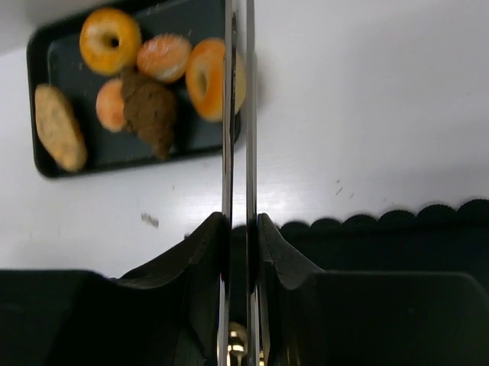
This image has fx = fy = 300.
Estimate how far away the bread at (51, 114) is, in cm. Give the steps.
Real size ≈ 13.5 cm
Edges: (40, 84), (74, 171)
Size in pixels = √((74 − 40)² + (171 − 84)²) = 93 px
Distance from the camera = focal length × real size ÷ size in pixels = 300 × 13.5 ÷ 93 = 43.5 cm
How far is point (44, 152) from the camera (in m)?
0.465
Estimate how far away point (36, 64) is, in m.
0.473
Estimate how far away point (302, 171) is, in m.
0.355
